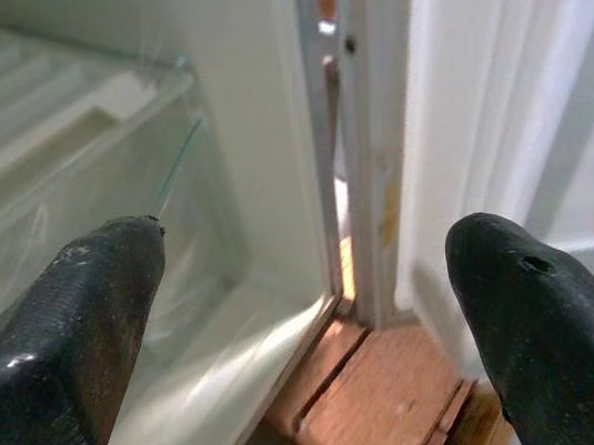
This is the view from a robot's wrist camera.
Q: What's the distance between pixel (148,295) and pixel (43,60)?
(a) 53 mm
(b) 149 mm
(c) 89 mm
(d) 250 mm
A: (d)
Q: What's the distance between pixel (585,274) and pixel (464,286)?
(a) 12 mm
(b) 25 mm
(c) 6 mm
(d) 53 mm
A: (b)
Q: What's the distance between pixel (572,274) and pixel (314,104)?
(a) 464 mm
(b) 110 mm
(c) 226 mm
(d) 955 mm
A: (c)
